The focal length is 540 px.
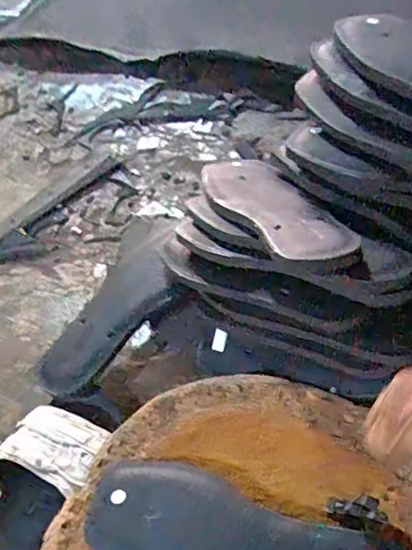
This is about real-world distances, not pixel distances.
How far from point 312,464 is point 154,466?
0.457 ft

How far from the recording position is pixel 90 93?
3.219 feet

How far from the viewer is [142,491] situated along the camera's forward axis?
1.442 ft

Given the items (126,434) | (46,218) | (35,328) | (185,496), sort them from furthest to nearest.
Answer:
(46,218) → (35,328) → (126,434) → (185,496)

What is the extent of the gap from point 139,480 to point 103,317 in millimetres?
272

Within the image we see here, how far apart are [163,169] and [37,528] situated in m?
0.541

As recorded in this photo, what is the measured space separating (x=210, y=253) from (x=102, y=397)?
0.219m

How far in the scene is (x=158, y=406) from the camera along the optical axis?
1.652 ft

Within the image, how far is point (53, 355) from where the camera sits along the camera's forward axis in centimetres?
66.5

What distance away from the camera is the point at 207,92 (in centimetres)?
93.5

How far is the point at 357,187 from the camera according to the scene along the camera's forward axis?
50.2cm

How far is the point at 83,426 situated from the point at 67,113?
60.1 cm

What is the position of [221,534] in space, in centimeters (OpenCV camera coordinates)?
(1.2, 21.1, 42.0)

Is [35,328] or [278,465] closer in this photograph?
[278,465]

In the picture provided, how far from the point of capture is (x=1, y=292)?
0.737 metres

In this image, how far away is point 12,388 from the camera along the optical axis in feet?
2.095

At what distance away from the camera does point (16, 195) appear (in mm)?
862

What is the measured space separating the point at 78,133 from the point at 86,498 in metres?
0.638

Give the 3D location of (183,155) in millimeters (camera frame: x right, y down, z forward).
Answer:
(-31, -181, 877)

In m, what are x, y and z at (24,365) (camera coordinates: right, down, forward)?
(-0.213, 0.109, 0.660)

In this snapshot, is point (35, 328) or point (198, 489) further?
point (35, 328)

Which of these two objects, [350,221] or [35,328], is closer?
[350,221]

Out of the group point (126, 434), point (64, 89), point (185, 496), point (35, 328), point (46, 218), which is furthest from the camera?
point (64, 89)
